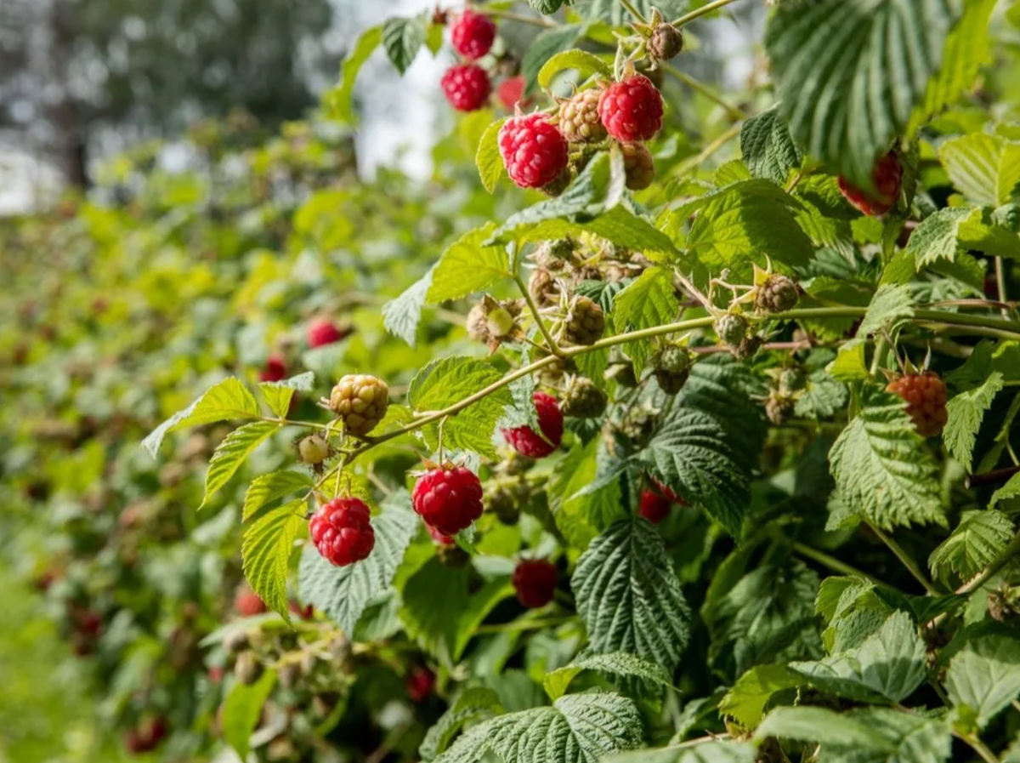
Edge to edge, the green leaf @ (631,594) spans three centimetres.
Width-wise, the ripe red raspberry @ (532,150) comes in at two centimetres.
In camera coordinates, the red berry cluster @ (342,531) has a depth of forty-four centimetres.
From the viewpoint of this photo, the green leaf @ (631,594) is forty-nine centimetres away.
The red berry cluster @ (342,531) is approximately two centimetres in width.
